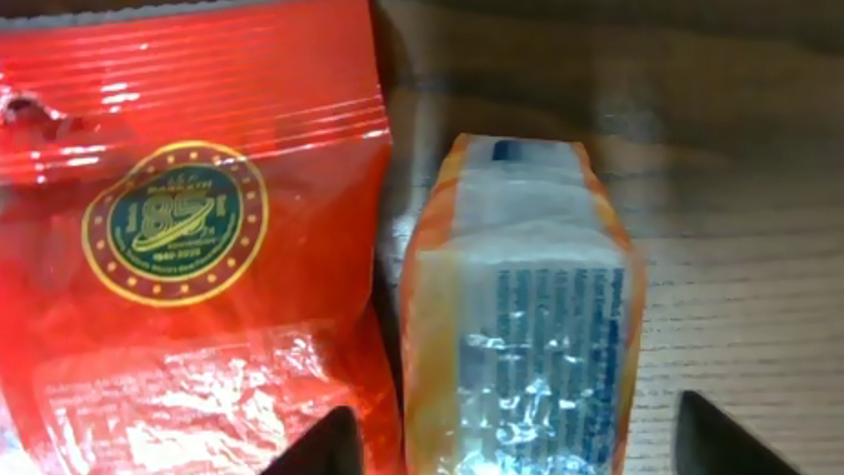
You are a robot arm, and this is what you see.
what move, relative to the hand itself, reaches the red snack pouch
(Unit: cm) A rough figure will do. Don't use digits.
Left: six centimetres / up: three centimetres / forward: one centimetre
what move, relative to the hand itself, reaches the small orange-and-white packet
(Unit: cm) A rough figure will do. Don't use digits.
Right: zero centimetres / up: three centimetres / back: two centimetres
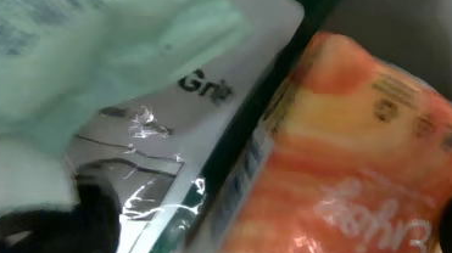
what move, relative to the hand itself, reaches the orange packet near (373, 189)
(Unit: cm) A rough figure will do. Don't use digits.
Right: two centimetres / up: one centimetre / back: zero centimetres
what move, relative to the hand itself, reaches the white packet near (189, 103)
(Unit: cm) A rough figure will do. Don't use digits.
Left: two centimetres / up: three centimetres / forward: one centimetre
